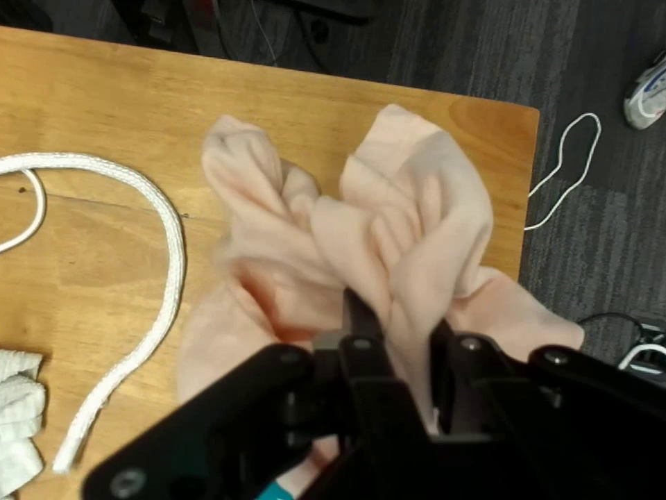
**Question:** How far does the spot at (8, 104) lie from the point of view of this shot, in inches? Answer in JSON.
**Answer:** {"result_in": 17}

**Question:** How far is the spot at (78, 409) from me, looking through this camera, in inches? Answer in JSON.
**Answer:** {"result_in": 17}

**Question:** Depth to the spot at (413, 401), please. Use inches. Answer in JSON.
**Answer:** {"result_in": 4}

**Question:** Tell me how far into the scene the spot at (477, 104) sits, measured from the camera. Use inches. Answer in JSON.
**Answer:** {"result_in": 19}

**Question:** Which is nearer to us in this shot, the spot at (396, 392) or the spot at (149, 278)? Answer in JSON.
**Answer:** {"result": "spot at (396, 392)"}

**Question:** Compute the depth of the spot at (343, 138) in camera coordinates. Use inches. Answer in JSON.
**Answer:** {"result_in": 18}

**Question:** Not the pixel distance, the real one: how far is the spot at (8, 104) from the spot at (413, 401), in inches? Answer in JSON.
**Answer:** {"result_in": 19}

